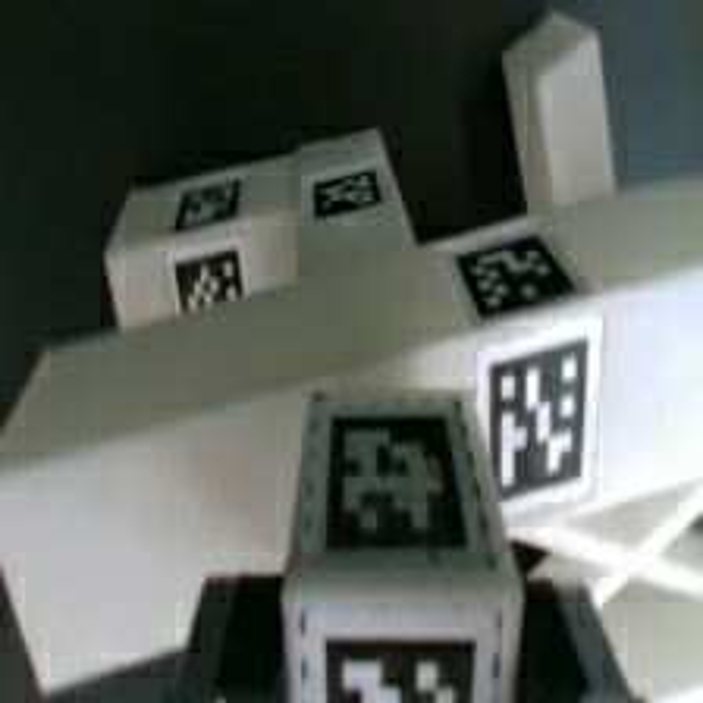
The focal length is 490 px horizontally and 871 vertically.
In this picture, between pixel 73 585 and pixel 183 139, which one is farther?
pixel 183 139

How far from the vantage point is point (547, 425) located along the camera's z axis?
98mm

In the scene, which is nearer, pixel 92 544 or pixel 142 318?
pixel 92 544

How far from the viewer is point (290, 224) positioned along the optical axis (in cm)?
15.1

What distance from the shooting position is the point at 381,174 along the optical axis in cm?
15.1

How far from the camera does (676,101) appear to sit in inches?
7.46

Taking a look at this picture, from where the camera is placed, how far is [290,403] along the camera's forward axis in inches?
3.68

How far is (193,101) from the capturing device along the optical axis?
6.76 inches

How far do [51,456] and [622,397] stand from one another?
0.357 ft

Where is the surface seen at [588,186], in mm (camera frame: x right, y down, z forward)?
(75, -29, 162)

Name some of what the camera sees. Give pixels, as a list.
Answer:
- block (403, 519)

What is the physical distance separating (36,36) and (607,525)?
0.189m

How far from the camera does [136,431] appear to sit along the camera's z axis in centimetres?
9.2

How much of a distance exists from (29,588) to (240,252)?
0.246 ft

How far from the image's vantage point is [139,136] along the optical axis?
0.173m

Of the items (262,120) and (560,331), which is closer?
(560,331)

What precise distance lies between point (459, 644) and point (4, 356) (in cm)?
19.5

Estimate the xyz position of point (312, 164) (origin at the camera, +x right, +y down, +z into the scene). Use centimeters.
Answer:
(-1.5, -3.4, 16.3)
